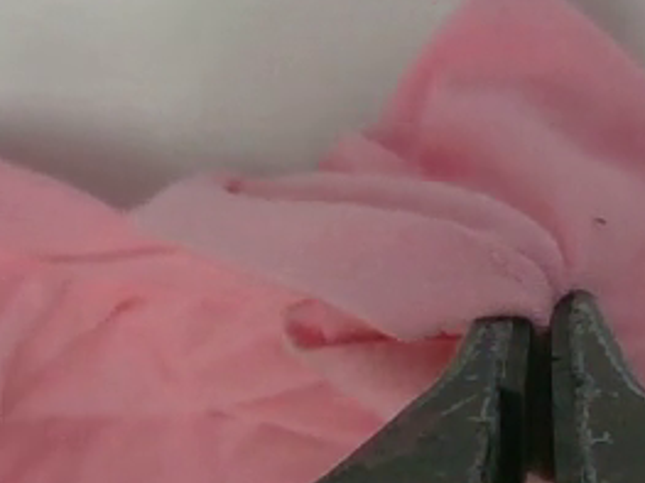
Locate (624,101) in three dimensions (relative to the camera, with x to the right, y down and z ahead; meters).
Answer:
(0.063, -0.029, 0.214)

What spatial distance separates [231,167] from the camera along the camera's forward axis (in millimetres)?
317

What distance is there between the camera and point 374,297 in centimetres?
21.3

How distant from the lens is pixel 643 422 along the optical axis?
0.304 feet

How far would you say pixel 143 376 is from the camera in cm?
30.1

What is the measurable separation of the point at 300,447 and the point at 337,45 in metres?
0.109

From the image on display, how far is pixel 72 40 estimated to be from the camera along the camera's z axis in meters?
0.340

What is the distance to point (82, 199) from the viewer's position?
12.00 inches

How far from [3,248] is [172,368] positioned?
5.9 cm

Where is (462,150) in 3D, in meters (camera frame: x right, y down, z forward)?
(0.030, -0.019, 0.223)

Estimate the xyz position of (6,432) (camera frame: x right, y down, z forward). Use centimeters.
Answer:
(-8.3, 5.1, 32.1)

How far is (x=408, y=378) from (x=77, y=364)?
118mm

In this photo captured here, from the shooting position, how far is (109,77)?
0.335 metres

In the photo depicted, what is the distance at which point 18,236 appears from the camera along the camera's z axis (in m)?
0.311

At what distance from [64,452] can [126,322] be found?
42 millimetres

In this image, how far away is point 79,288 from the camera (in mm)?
306
